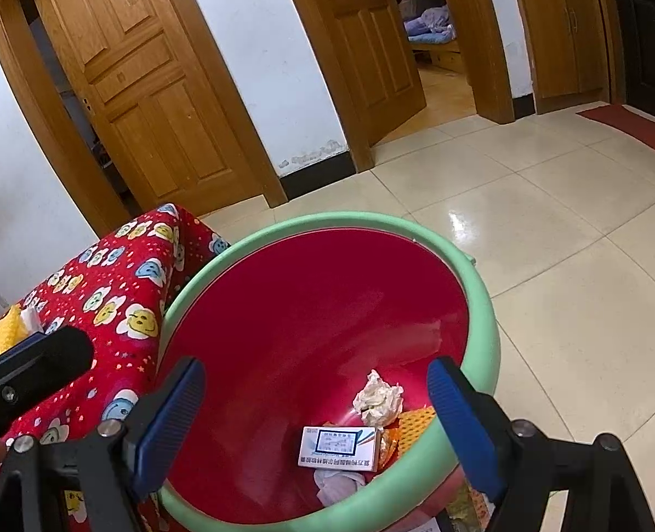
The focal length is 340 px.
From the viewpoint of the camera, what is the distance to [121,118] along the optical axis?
1.450 metres

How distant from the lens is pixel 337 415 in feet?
1.257

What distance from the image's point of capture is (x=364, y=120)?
153.5 centimetres

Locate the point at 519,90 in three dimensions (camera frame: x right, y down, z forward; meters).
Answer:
(1.076, -0.975, 1.460)

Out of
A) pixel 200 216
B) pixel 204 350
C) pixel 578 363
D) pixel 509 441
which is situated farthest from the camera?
pixel 200 216

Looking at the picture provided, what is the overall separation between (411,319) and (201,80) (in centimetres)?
155.4

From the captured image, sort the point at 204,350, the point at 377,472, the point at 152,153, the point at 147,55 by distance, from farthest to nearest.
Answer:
the point at 152,153, the point at 147,55, the point at 377,472, the point at 204,350

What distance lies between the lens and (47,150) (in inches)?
44.43

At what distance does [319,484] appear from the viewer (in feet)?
1.023

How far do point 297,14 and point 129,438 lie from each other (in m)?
1.497

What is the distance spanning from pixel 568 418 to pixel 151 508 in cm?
70.1

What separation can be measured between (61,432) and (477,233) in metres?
1.089

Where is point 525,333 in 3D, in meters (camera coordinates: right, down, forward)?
(0.465, 0.155, 0.678)

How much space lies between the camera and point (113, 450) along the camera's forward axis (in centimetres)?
6.1

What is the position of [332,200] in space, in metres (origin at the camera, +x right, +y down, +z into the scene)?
(0.025, -0.285, 1.444)

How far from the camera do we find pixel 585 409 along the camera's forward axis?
48.4cm

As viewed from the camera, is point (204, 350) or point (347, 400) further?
point (347, 400)

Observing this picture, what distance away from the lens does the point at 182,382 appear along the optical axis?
94 millimetres

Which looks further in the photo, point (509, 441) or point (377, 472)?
point (377, 472)

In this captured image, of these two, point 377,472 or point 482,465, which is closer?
point 482,465

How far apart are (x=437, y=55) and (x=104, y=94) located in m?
2.950

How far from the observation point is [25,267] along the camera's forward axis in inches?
55.99

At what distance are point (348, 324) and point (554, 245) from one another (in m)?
0.832
